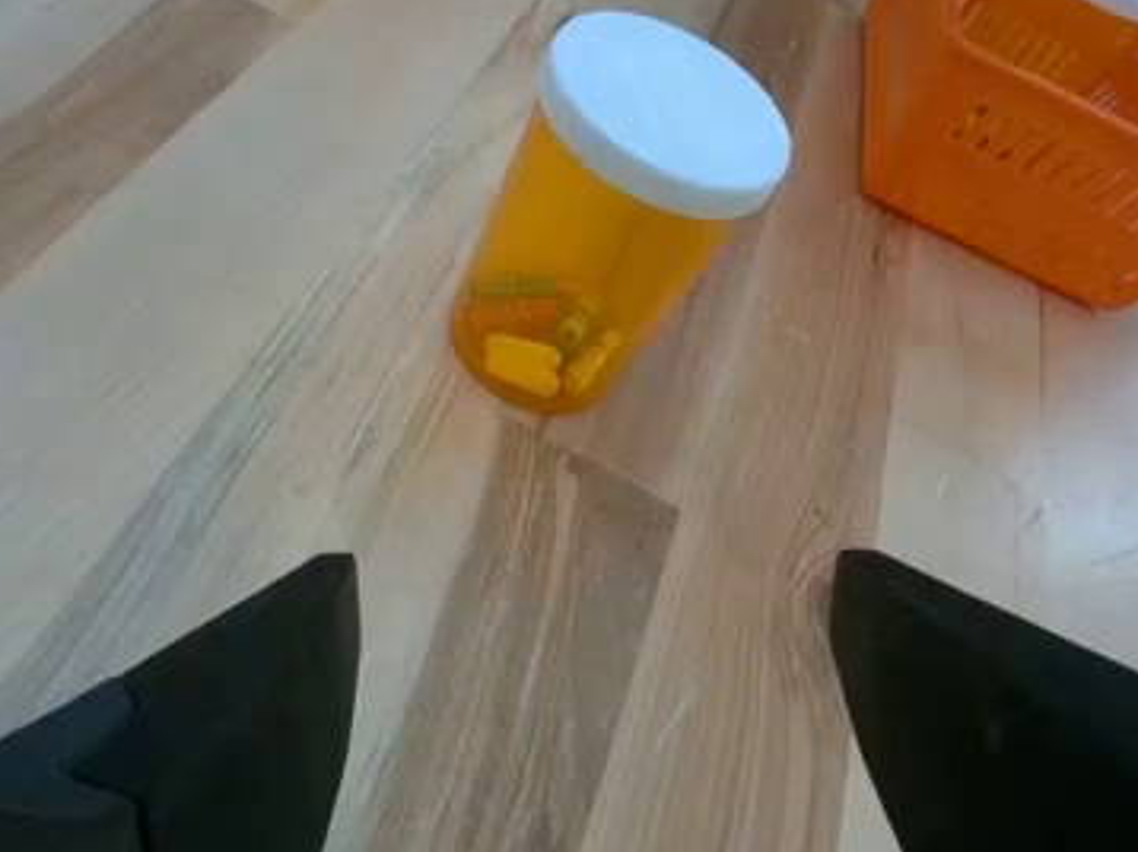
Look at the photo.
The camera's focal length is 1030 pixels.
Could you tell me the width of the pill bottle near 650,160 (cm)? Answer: about 4.0 cm
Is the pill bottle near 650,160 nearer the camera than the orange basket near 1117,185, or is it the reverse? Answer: the pill bottle
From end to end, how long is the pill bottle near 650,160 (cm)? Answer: about 7.6 cm
